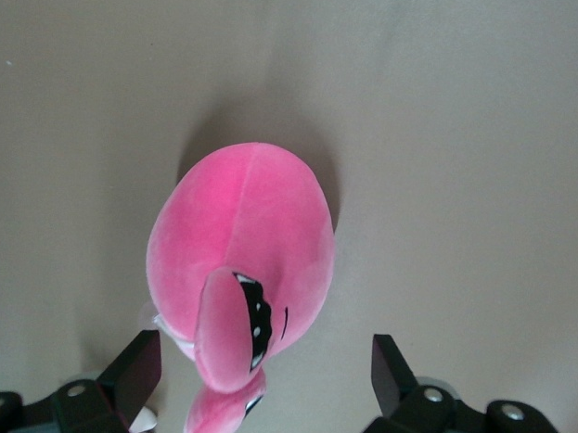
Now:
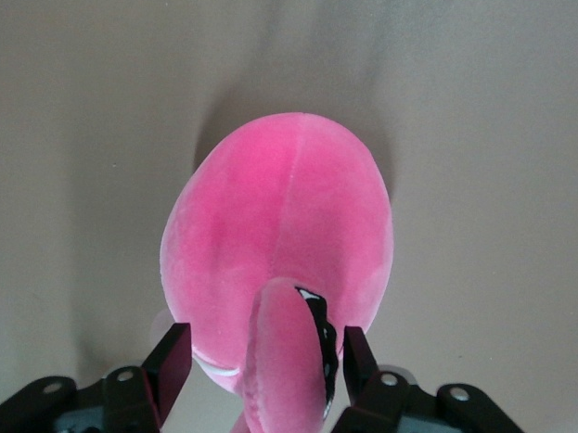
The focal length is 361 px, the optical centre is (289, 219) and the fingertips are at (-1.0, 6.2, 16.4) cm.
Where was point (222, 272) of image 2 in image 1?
[188, 267]
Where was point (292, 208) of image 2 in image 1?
[242, 217]
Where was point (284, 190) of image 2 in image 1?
[235, 204]
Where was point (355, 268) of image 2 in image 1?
[291, 262]
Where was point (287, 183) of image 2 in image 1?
[238, 198]
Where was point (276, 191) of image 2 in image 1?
[230, 205]
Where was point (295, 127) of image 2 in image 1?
[247, 155]
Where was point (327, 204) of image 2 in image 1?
[269, 214]
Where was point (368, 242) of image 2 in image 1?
[303, 243]
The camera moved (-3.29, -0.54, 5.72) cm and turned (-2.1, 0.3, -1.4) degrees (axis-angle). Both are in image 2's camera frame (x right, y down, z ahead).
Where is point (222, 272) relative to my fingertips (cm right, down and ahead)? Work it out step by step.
Same point in image 1: (188, 267)
Lens distortion: small
Corrected for the turn = (188, 267) rotated by (2.1, -0.3, 1.4) degrees = (185, 251)
Disparity in x = 185 - 222 = -37 px
Pixels from centre = 185 - 289 = -104 px
Depth = (focal length * move right - pixels from centre * move ahead) / disparity = (361 * (-3.29) - (-104) * 5.72) / (-37) = (-1187.69 - (-594.88)) / (-37) = -592.81 / (-37) = 16.0 cm
Right of the camera = (x - centre x) * depth / focal length = (222 - 289) * 16.0 / 361 = -3.0 cm
Down from the camera = (y - centre y) * depth / focal length = (272 - 219) * 16.0 / 361 = 2.3 cm
From the fingertips = (right, down, depth) - fingertips = (-3.0, 2.3, 16.0) - (-1.0, 6.2, 16.4) = (-2.0, -3.9, -0.4) cm
Between the fingers? no
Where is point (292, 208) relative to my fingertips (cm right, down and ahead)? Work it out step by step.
Same point in image 1: (242, 217)
Lens distortion: small
Corrected for the turn = (242, 217) rotated by (2.1, -0.3, 1.4) degrees = (240, 203)
Disparity in x = 240 - 292 = -52 px
Pixels from centre = 240 - 289 = -49 px
Depth = (focal length * move right - pixels from centre * move ahead) / disparity = (361 * (-3.29) - (-49) * 5.72) / (-52) = (-1187.69 - (-280.28)) / (-52) = -907.41 / (-52) = 17.5 cm
Right of the camera = (x - centre x) * depth / focal length = (292 - 289) * 17.5 / 361 = 0.1 cm
Down from the camera = (y - centre y) * depth / focal length = (208 - 219) * 17.5 / 361 = -0.5 cm
From the fingertips = (right, down, depth) - fingertips = (0.1, -0.5, 17.5) - (-1.0, 6.2, 16.4) = (1.1, -6.7, 1.1) cm
Between the fingers? no
